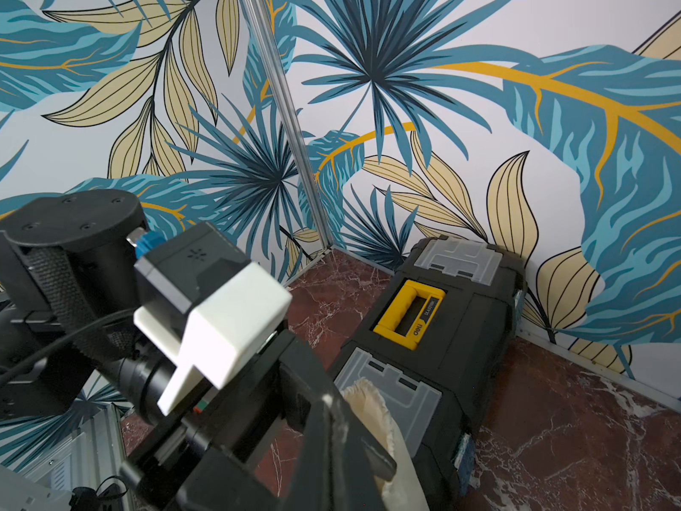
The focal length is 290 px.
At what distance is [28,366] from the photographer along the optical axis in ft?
0.512

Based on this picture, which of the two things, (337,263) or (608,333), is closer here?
(608,333)

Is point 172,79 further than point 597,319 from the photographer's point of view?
Yes

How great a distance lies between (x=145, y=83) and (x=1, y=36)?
0.638 ft

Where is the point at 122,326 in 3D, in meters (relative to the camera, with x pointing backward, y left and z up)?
(-0.160, 0.125, -0.038)

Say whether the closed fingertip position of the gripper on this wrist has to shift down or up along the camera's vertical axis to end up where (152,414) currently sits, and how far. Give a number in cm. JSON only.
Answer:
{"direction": "down", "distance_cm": 3.5}

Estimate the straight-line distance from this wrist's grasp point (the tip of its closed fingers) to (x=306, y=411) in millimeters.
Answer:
85

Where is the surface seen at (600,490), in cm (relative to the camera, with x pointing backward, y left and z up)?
(-40.9, -35.3, -29.7)

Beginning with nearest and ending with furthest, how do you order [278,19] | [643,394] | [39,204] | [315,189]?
[39,204], [643,394], [278,19], [315,189]

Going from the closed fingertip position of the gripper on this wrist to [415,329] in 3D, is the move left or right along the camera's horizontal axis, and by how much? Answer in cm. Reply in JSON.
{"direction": "right", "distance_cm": 11.7}

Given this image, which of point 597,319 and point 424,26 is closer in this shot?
point 424,26

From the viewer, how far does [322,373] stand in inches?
6.33

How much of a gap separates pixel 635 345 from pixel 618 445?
0.488 ft

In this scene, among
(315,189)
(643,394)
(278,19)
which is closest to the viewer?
(643,394)

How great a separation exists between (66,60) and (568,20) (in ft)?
2.498

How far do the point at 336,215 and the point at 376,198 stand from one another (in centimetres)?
20.6

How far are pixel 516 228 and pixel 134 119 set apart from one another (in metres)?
0.764

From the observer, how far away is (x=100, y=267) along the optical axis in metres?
0.139

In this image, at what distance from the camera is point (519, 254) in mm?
544

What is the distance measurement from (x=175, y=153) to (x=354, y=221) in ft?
1.601

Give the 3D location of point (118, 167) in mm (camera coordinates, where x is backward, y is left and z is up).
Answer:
(-570, 458, 170)

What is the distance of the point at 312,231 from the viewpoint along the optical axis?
98.5cm

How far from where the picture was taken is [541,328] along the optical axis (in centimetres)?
59.3

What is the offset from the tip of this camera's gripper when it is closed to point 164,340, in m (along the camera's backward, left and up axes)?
(-0.011, 0.064, 0.019)

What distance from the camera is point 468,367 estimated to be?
0.385 metres

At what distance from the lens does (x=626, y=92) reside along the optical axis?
1.123 ft

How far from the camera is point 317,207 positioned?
940 millimetres
